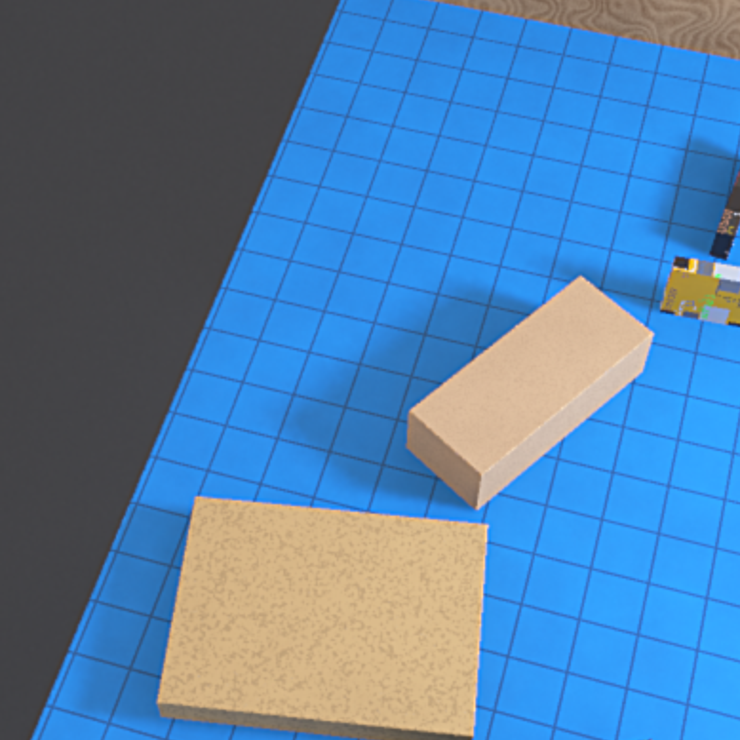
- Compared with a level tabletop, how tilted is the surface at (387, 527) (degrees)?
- 0°
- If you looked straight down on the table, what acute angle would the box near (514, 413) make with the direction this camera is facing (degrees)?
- 46°
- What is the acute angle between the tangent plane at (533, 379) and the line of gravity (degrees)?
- 90°
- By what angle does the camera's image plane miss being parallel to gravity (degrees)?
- 56°
